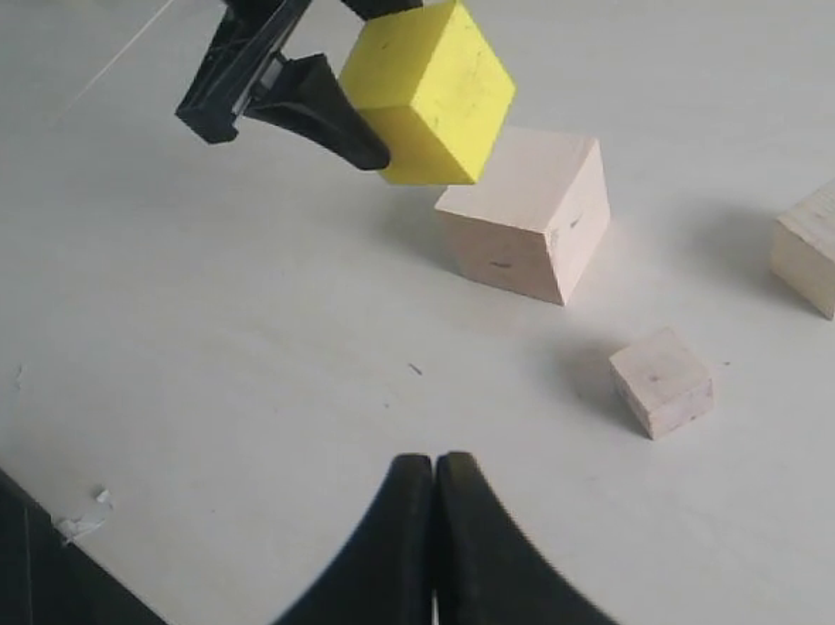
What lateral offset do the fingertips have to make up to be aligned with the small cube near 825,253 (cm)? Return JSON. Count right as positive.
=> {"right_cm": 21.7}
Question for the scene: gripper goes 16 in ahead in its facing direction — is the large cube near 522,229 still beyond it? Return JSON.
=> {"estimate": false}
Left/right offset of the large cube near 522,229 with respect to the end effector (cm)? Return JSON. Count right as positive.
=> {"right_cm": 6.1}
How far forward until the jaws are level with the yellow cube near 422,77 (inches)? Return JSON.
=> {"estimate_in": 9.1}
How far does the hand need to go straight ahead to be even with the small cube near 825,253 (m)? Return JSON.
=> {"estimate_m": 0.263}
